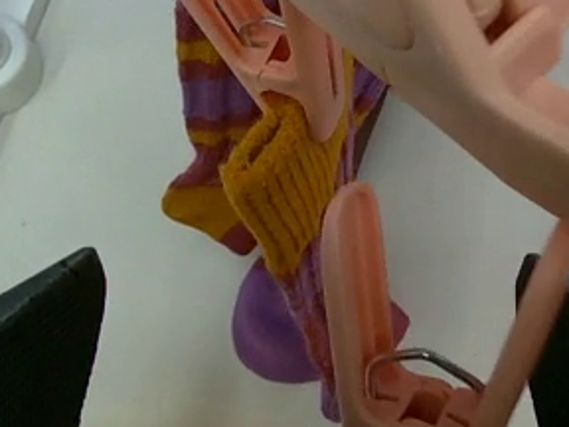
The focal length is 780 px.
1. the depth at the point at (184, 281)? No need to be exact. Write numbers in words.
Forty-two centimetres
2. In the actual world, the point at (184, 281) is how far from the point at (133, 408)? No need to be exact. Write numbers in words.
Seven centimetres
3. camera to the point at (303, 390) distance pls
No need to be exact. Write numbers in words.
Forty centimetres
